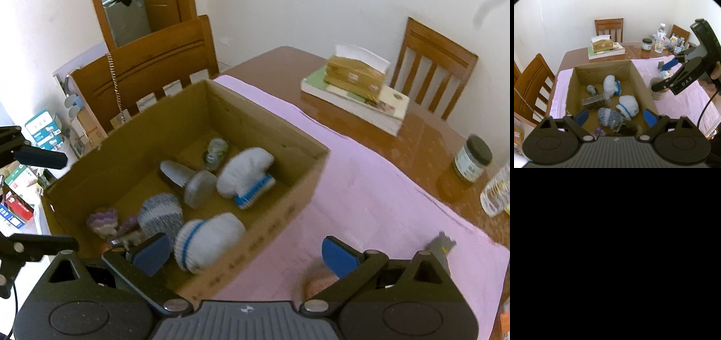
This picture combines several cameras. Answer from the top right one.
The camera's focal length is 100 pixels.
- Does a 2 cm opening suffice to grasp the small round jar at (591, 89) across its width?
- No.
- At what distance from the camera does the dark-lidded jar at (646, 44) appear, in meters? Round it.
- Around 0.61 m.
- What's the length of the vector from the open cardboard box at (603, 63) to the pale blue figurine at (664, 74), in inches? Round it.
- Around 11 in.
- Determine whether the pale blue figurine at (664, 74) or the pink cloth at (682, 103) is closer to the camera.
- The pink cloth.
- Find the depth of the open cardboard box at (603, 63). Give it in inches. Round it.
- Around 14 in.
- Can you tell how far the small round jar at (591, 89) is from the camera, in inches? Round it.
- Around 15 in.
